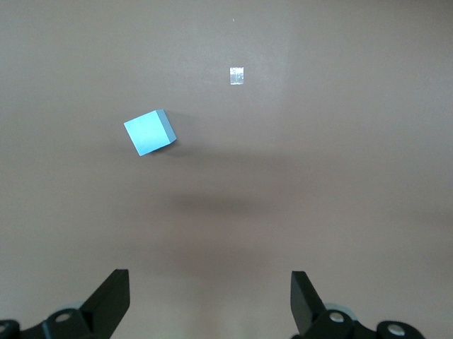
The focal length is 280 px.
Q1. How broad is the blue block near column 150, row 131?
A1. 71 mm wide.

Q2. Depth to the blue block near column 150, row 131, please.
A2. I'd say 467 mm.

